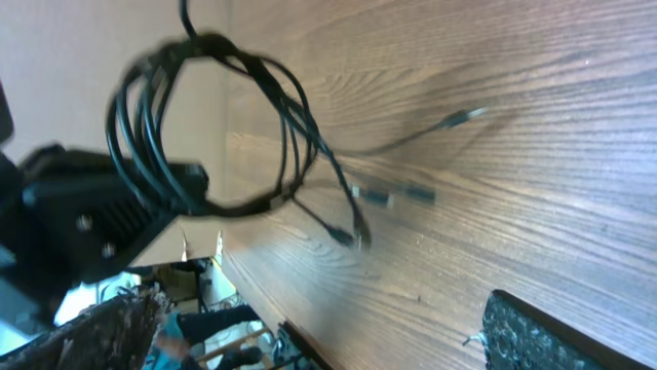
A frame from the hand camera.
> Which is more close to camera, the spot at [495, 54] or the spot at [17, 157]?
the spot at [495, 54]
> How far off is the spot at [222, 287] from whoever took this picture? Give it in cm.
357.3 cm
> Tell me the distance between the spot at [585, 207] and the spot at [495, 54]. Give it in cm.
16.6 cm
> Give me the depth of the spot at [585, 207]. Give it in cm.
27.6 cm
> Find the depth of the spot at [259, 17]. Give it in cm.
76.7 cm
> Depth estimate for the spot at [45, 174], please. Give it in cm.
17.2 cm
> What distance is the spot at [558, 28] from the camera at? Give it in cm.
28.8 cm
